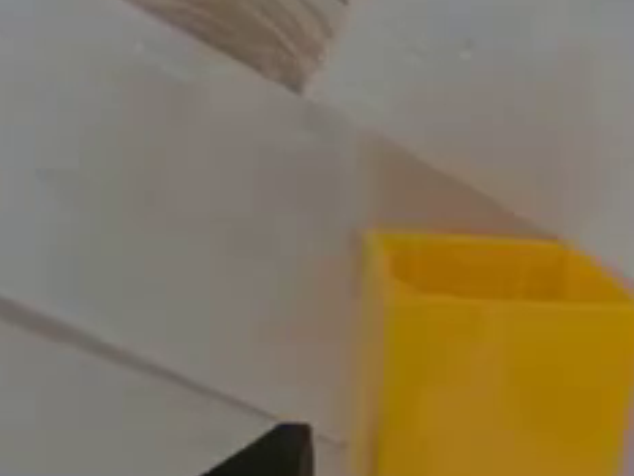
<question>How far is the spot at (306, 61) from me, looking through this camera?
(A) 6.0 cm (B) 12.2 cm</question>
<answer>(B)</answer>
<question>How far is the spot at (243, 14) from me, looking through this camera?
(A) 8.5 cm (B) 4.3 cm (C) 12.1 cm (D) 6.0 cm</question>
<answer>(C)</answer>
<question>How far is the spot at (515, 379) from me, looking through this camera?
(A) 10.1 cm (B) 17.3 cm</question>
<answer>(A)</answer>
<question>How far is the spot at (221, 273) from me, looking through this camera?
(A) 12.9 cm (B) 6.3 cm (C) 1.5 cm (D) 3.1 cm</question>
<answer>(A)</answer>
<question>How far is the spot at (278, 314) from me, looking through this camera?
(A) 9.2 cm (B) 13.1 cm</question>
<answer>(B)</answer>
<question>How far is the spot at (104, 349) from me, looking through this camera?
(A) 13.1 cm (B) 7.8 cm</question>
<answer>(A)</answer>
